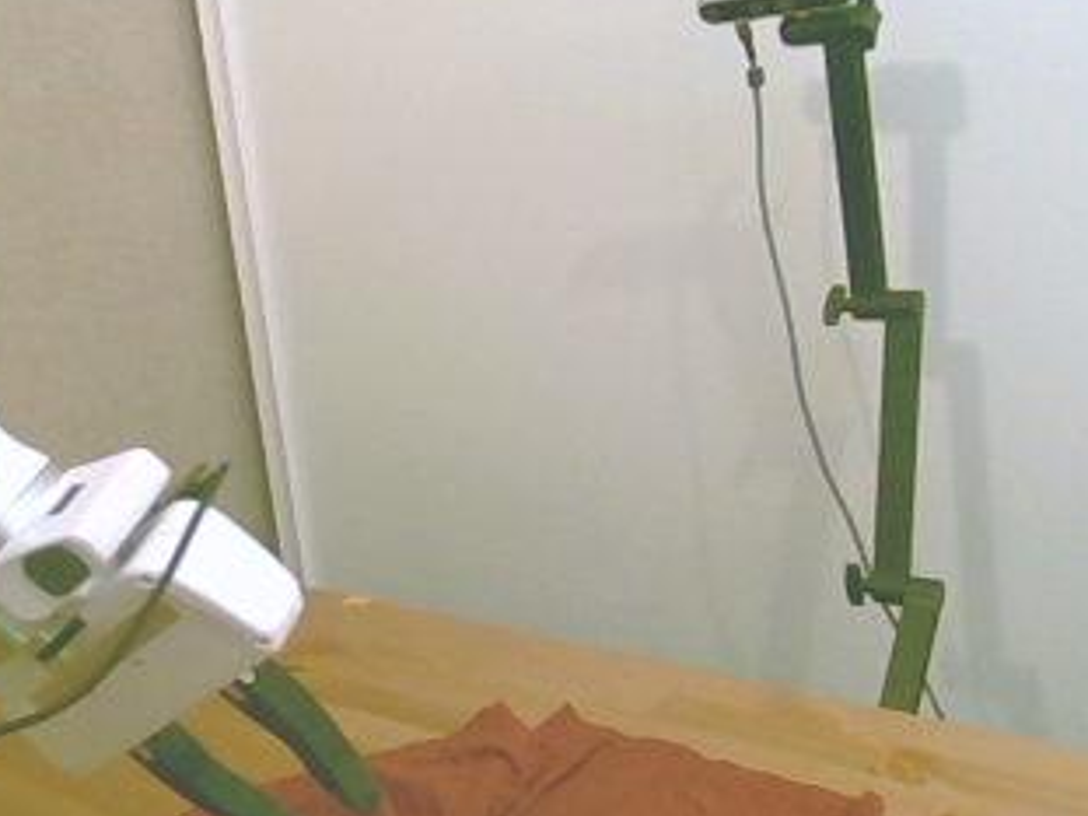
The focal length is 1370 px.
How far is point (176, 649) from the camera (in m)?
0.631
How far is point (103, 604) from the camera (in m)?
0.623
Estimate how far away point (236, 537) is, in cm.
61.8
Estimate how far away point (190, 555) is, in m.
0.600
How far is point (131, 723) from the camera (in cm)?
68.0
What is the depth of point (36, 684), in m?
0.693
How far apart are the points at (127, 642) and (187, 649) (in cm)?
3.2
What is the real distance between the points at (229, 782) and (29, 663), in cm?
12.0
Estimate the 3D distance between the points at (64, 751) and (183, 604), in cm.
15.9
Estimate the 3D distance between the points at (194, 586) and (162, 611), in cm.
3.3
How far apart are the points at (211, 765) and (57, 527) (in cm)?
17.5
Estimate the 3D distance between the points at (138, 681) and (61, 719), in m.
0.069
